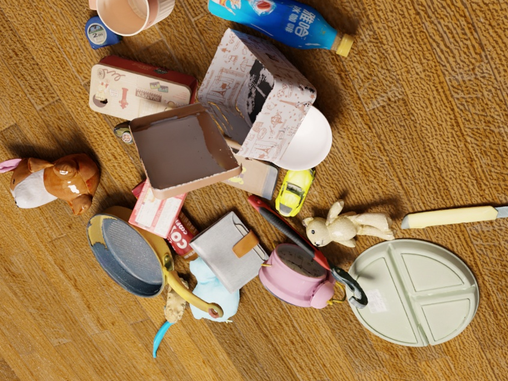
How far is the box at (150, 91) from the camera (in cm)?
93.3
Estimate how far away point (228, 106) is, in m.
0.749
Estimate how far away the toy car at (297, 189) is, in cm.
95.0
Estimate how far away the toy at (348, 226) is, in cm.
93.2
